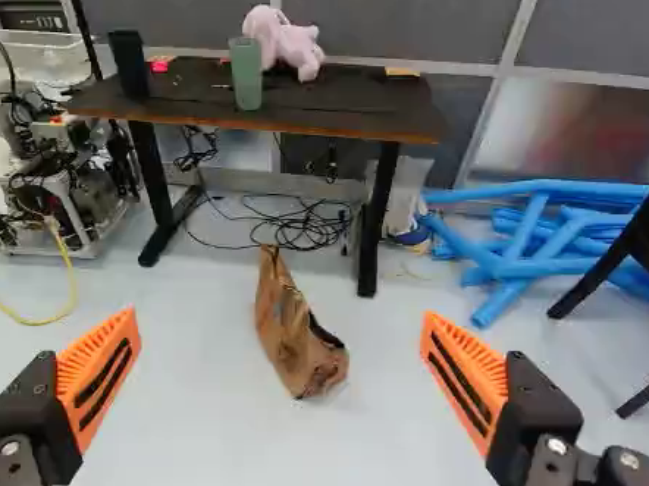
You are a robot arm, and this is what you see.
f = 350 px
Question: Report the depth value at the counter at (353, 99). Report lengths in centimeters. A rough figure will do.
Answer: I'd estimate 108 centimeters.

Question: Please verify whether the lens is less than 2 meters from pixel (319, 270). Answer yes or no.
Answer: Yes

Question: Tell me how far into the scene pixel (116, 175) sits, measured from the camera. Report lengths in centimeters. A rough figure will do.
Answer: The depth is 145 centimeters.

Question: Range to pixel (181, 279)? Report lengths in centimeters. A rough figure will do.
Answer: About 132 centimeters from the camera.

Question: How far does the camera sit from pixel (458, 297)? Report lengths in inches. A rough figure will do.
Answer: It's roughly 55 inches from the lens.

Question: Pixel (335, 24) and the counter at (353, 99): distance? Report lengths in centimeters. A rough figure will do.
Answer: 45 centimeters

